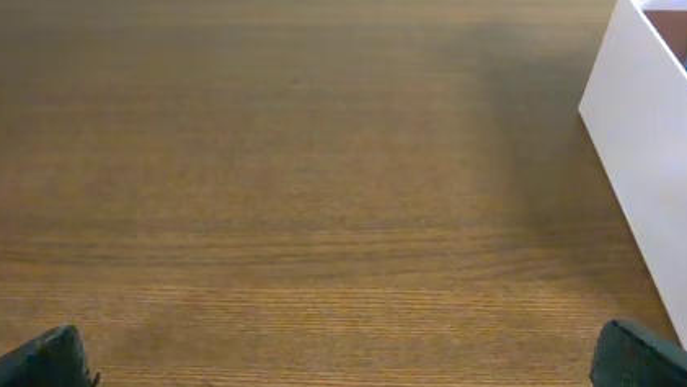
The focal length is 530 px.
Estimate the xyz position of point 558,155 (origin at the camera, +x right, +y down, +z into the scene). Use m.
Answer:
(0.142, -0.025, 0.346)

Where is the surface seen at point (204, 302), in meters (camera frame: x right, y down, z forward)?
(-0.071, 0.056, 0.277)

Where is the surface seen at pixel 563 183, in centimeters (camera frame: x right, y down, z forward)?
(13.8, -0.6, 32.9)

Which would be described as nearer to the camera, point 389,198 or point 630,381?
point 630,381

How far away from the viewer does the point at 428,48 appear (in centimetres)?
44.2

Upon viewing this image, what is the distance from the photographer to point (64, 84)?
417 mm

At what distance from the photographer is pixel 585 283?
279 mm

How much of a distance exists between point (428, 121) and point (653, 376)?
0.305 meters

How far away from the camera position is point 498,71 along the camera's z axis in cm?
41.6

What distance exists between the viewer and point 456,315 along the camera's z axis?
268mm

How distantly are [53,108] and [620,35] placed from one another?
1.299 ft

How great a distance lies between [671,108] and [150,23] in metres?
0.424

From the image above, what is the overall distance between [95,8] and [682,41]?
0.498 meters

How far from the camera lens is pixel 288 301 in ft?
0.906

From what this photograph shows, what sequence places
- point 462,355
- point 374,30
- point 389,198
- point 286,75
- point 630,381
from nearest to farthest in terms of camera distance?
point 630,381, point 462,355, point 389,198, point 286,75, point 374,30

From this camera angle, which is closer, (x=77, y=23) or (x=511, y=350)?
(x=511, y=350)

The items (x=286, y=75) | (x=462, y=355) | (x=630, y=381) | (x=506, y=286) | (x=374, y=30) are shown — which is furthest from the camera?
(x=374, y=30)

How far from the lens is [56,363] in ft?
0.287

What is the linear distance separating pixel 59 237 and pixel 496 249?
25.0 cm

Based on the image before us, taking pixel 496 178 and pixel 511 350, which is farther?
pixel 496 178

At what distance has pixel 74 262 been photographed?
0.296m

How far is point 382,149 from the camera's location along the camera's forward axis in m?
0.355

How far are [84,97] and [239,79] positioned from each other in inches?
4.66
